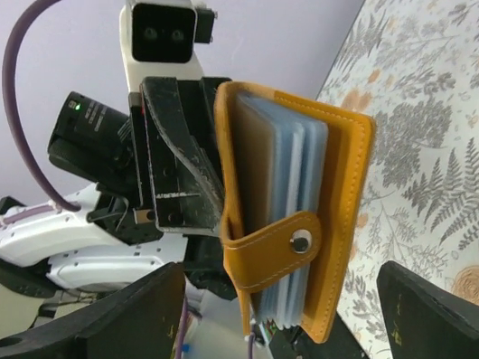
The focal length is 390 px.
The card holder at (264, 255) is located 11 millimeters from the end effector's fingertips.
